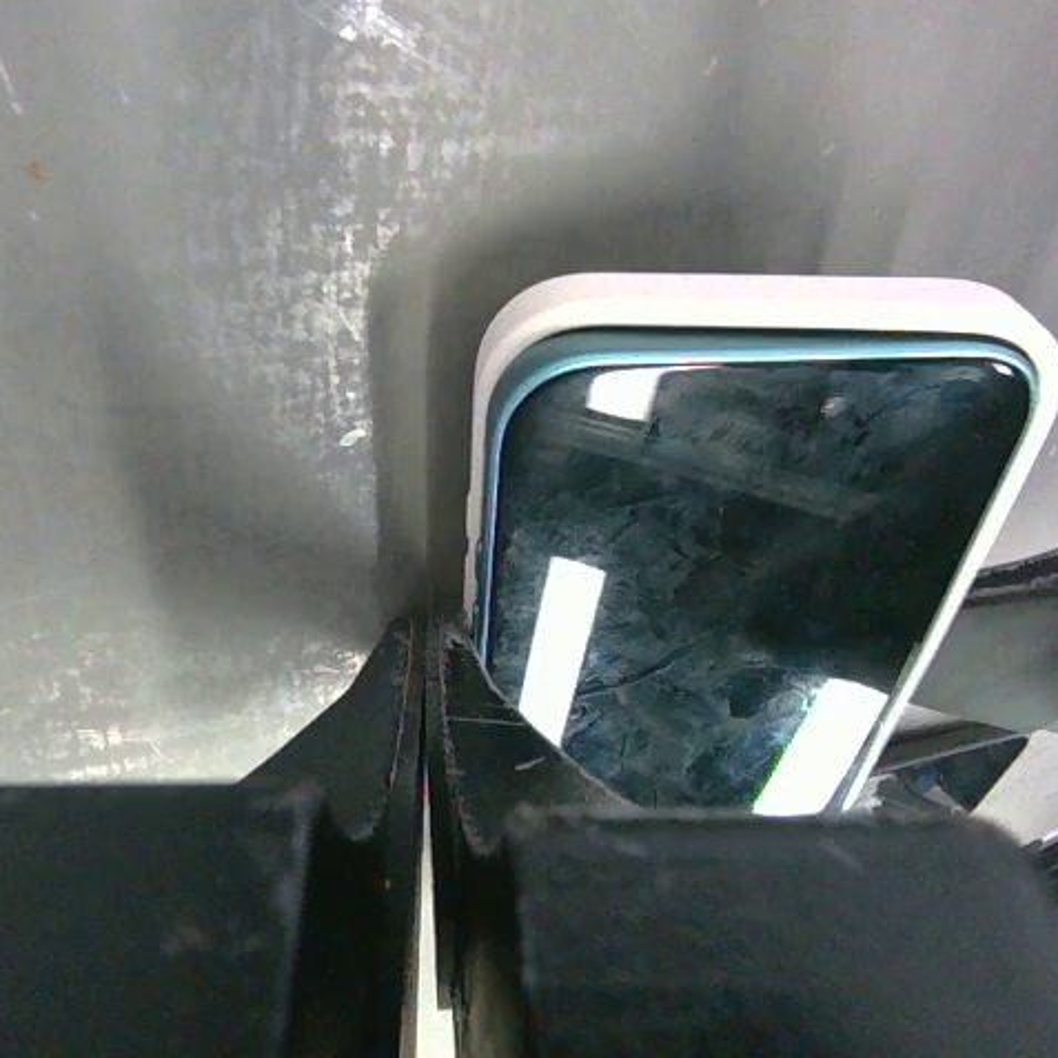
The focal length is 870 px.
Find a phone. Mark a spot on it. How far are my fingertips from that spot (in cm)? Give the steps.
Where the fingertips would meet: at (425, 639), depth ≈ 14.9 cm
Phone: at (746, 482), depth ≈ 11.5 cm
Ahead = object depth − fingertip depth = 11.5 − 14.9 = -3.4 cm
Right of the fingertips ≈ 4.2 cm
Down from the fingertips ≈ -2.5 cm
Straight-line distance = √(ahead² + right² + down²) = √((-3.4)² + 4.2² + (-2.5)²) = 6.0 cm
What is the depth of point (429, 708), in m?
0.104
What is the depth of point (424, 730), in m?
0.099
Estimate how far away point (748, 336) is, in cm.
10.4
